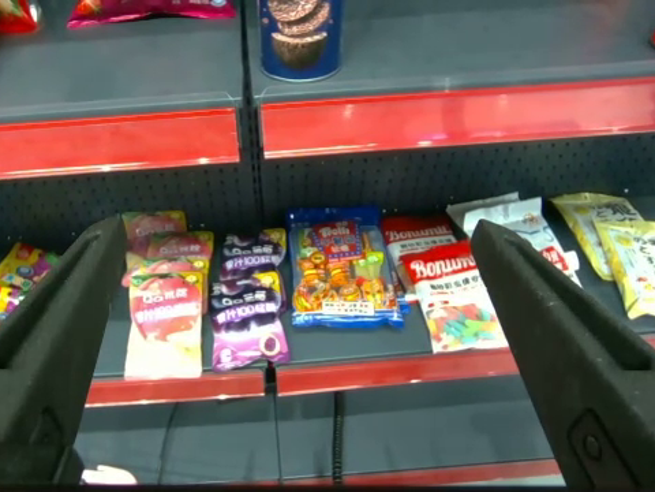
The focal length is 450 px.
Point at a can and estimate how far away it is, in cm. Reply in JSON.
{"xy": [300, 22], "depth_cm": 34.7}
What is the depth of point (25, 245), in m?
0.847
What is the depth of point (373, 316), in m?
0.679
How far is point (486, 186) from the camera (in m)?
0.846
